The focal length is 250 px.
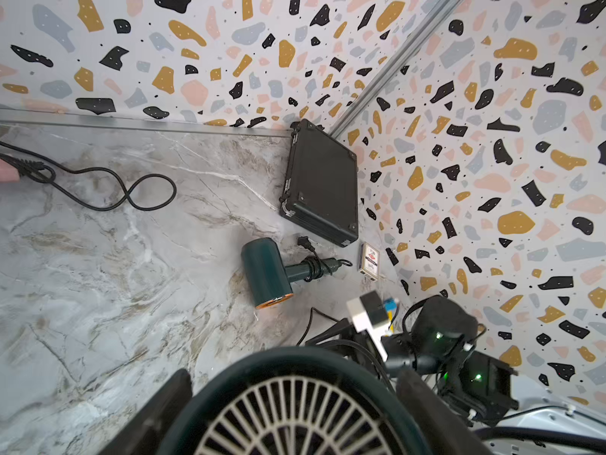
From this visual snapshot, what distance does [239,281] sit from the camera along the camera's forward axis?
0.482 m

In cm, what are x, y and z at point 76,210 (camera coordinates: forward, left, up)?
(37.7, 34.5, 2.5)

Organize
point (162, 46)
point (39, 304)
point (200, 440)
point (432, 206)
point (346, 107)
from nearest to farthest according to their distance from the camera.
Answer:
point (200, 440), point (39, 304), point (162, 46), point (432, 206), point (346, 107)

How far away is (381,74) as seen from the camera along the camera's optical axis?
75.8cm

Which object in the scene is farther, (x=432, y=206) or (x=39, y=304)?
(x=432, y=206)

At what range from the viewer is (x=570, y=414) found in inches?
12.78

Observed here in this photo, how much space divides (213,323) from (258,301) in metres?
0.083

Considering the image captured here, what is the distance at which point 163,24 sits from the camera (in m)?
0.408

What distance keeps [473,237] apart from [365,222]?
28.5 centimetres

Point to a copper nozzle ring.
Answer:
(274, 302)

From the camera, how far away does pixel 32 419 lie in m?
0.271

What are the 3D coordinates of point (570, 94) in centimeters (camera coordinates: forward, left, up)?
(53.9, -53.5, 24.8)

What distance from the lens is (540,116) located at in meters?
0.573

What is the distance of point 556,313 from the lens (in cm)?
60.6

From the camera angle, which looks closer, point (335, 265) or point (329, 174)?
point (335, 265)

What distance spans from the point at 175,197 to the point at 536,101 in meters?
0.772

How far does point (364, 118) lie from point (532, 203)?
488mm

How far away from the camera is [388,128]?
0.792 m
